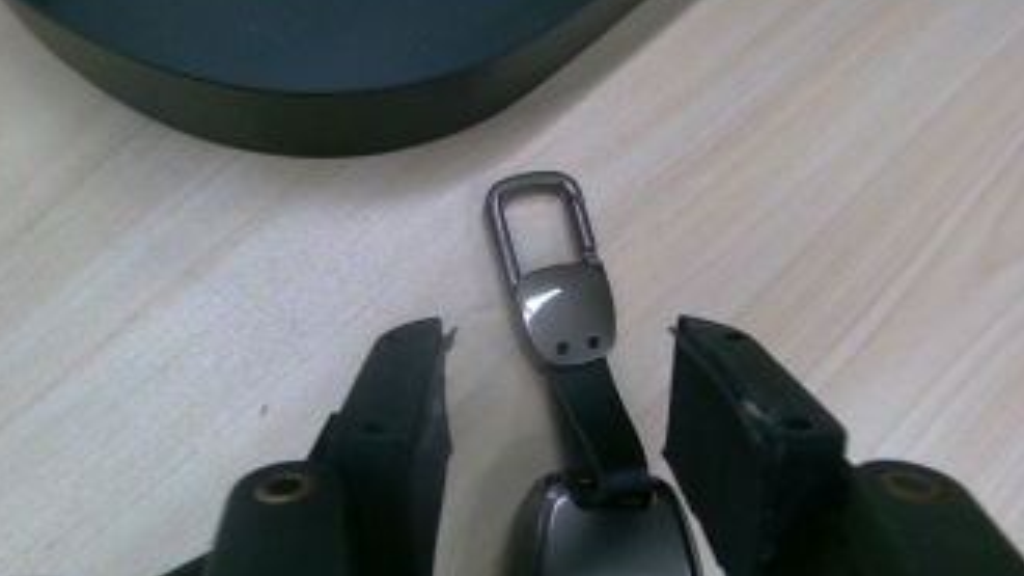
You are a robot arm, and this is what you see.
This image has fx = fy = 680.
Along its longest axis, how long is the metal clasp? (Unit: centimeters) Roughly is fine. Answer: close to 4 cm
